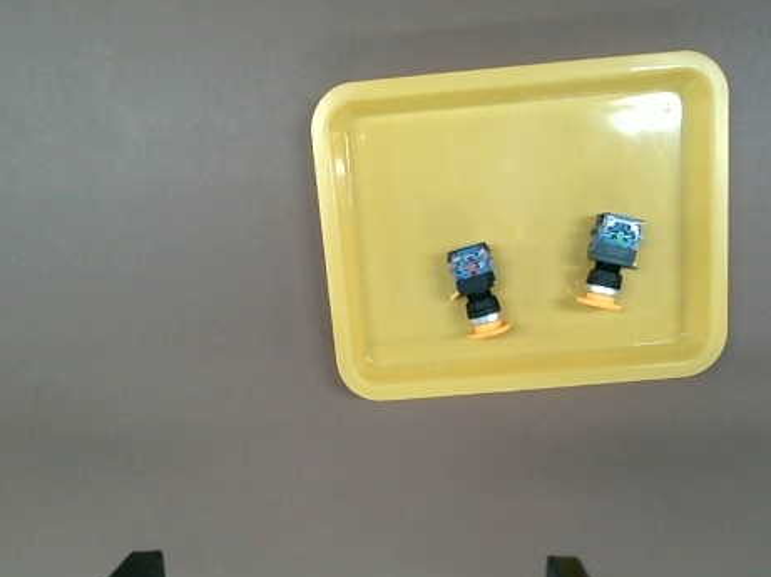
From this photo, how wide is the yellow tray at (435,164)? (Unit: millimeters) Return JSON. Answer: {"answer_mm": 334}
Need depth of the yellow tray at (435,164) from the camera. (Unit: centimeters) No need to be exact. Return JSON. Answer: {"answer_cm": 55}
